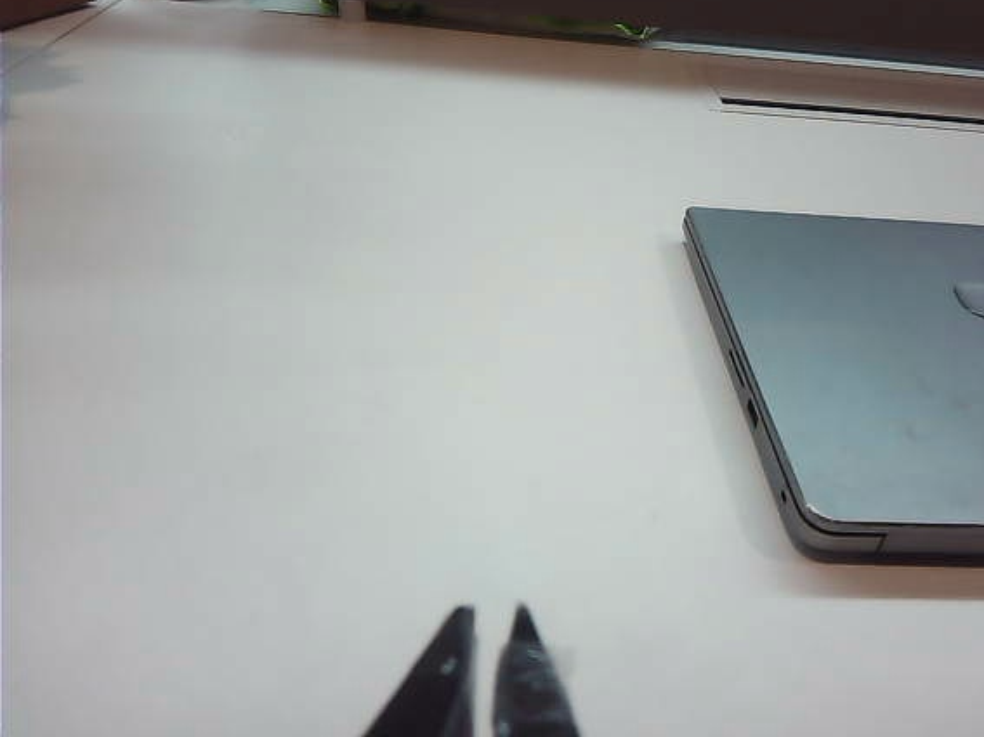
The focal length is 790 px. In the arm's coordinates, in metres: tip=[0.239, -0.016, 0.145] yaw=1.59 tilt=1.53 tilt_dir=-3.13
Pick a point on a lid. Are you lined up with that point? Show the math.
Lid: at (885, 373)
Spot straight below the gripper: below the picture
Error right in the picture: about 0.147 m
Error up in the picture: about 0.208 m
Picture right, in the arm's axes = (cos(yaw), sin(yaw)) = (cos(1.59), sin(1.59)) = (-0.019, 1.000)
Picture up, in the arm's axes = (-sin(yaw), cos(yaw)) = (-1.000, -0.019)
Move = error right * picture right + error up * picture up = 0.147 * (-0.019, 1.000) + 0.208 * (-1.000, -0.019) = (-0.211, 0.143) m
Target = tip + move = (0.239, -0.016) + (-0.211, 0.143) = (0.028, 0.127) m
Distance to move = sqrt((-0.211)^2 + 0.143^2) = 0.255 m
Lined up (within 0.02 m)? 0.255 >= 0.02, so no
